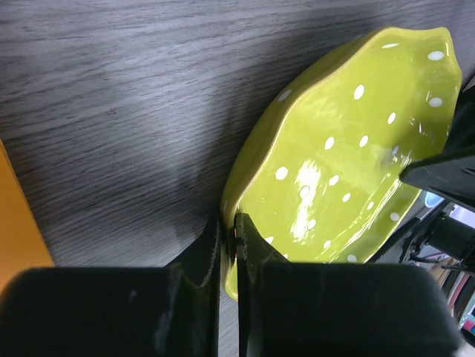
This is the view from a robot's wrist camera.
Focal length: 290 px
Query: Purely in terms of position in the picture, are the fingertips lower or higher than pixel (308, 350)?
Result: higher
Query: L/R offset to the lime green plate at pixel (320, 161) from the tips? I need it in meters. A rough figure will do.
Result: right by 0.05 meters
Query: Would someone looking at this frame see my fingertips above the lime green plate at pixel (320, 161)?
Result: no
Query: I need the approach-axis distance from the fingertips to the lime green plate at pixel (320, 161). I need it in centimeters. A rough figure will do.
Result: 4 centimeters
